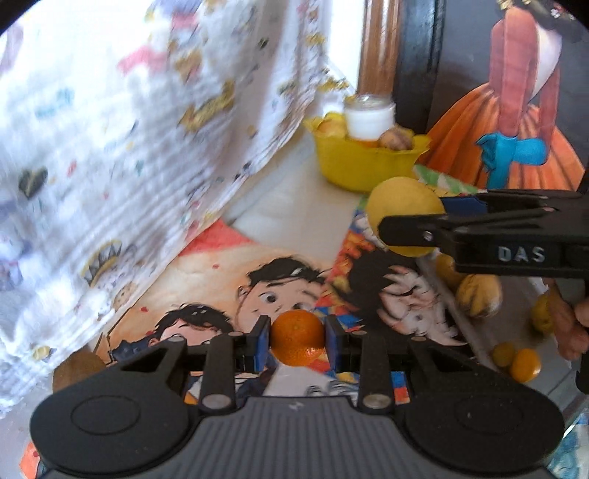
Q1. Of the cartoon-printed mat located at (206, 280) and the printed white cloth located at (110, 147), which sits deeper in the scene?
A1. cartoon-printed mat

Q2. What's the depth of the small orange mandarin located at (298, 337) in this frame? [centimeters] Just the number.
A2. 13.3

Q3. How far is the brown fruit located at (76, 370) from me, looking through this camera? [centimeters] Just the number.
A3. 13.8

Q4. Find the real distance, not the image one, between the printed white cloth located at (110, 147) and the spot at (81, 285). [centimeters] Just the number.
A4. 8.6

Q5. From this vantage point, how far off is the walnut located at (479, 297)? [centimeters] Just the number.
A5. 23.3

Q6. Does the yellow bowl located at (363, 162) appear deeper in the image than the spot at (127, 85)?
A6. Yes

